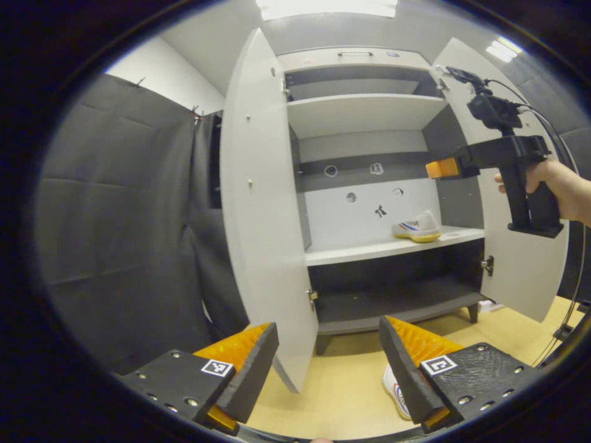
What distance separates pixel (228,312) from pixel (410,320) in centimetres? approx 110.7 cm
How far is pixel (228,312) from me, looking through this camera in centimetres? About 109.1 cm from the camera.
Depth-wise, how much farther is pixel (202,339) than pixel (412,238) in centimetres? Roughly 39.2 cm.
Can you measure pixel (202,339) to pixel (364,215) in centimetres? Close to 107.9 cm.
